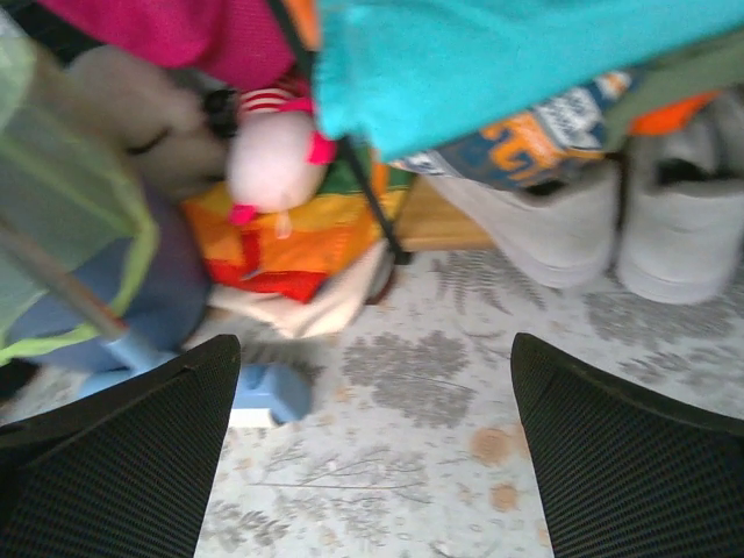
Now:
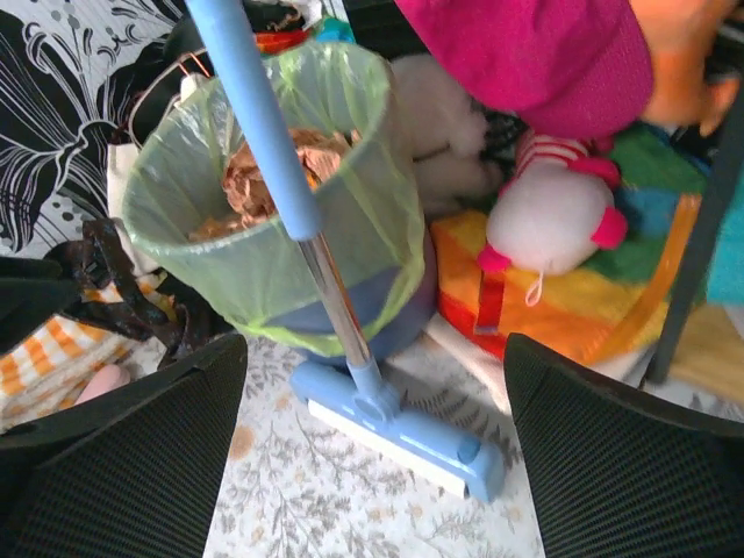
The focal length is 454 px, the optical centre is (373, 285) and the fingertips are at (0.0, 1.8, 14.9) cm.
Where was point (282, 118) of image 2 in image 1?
out of view
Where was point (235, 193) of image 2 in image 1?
out of view
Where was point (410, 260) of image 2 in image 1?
[139, 227]
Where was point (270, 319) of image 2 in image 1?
[7, 333]
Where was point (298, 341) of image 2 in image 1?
[45, 343]
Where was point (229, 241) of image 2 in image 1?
out of view
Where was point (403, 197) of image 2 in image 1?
[96, 161]
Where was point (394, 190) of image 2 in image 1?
[79, 156]
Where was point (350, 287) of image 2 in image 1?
[75, 269]
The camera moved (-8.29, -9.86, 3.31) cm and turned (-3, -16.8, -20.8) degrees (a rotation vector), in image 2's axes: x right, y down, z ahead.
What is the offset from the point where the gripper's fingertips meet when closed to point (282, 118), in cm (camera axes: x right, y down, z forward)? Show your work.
In image 1: out of view, so can't triangulate
Estimated depth: about 24.1 cm
Right of the camera: about -4.9 cm
Down from the camera: about -9.0 cm
From the fingertips = (right, down, depth) - fingertips = (-4.9, -9.0, 24.1) - (0.0, 1.8, 14.9) = (-4.9, -10.8, 9.2) cm
Between the fingers? no
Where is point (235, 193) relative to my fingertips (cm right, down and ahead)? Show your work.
In image 1: out of view, so can't triangulate
Estimated depth: about 36.4 cm
Right of the camera = (x - centre x) * depth / focal length = (235 - 373) * 36.4 / 454 = -11.1 cm
Down from the camera = (y - centre y) * depth / focal length = (193 - 285) * 36.4 / 454 = -7.4 cm
From the fingertips = (right, down, depth) - fingertips = (-11.1, -7.4, 36.4) - (0.0, 1.8, 14.9) = (-11.1, -9.2, 21.5) cm
Between the fingers? no
